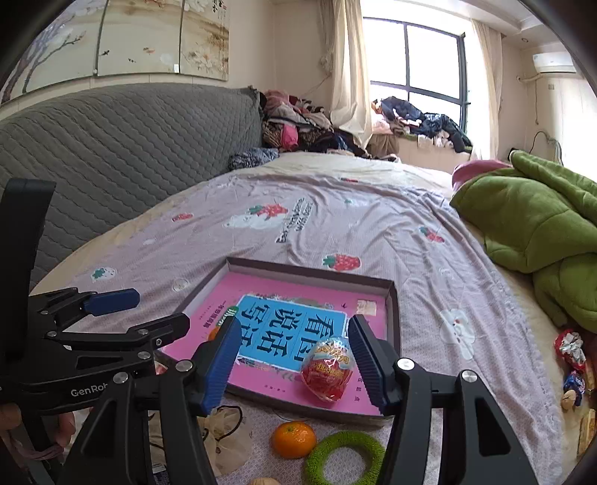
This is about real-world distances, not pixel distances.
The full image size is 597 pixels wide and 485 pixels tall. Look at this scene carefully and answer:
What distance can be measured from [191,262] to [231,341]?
38.7 centimetres

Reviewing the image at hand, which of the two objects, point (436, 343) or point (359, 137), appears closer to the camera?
point (436, 343)

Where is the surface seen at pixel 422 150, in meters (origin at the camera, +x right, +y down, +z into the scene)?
(1.428, -1.228, 2.095)

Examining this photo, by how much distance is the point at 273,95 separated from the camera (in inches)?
59.73

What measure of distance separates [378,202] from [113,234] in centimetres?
85.7

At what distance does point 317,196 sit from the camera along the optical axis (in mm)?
713

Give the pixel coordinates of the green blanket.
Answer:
(529, 223)

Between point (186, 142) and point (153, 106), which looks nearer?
point (153, 106)

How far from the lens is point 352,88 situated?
186.0cm

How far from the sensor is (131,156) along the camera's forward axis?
60.4 cm

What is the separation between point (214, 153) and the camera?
100.0 centimetres

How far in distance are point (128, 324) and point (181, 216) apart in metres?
0.426

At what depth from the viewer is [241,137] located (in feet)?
3.847

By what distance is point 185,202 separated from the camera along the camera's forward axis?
0.743m

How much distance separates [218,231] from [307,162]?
3.023ft

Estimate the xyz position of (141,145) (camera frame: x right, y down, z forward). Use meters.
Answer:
(-0.583, -0.428, 0.632)

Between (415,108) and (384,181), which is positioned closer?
(384,181)

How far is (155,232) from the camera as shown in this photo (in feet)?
1.848

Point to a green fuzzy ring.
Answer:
(344, 459)
